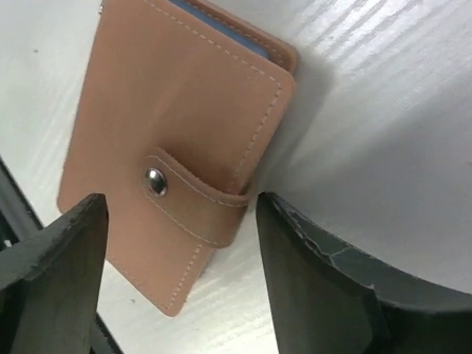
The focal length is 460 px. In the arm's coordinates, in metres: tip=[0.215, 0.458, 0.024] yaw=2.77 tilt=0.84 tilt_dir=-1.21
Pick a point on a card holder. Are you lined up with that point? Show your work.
Card holder: at (187, 92)
Going straight down, the gripper lands at: (181, 200)
Offset right in the image ~ -0.001 m
Offset up in the image ~ 0.035 m
Image right, in the arm's axes = (cos(yaw), sin(yaw)) = (cos(2.77), sin(2.77)) = (-0.932, 0.363)
Image up, in the arm's axes = (-sin(yaw), cos(yaw)) = (-0.363, -0.932)
Move = offset right * image right + offset up * image up = -0.001 * (-0.932, 0.363) + 0.035 * (-0.363, -0.932) = (-0.012, -0.033) m
Target = tip + move = (0.215, 0.458) + (-0.012, -0.033) = (0.203, 0.425) m
Length of the move = sqrt((-0.012)**2 + (-0.033)**2) = 0.035 m
Lined up (within 0.02 m)? 0.035 >= 0.02, so no
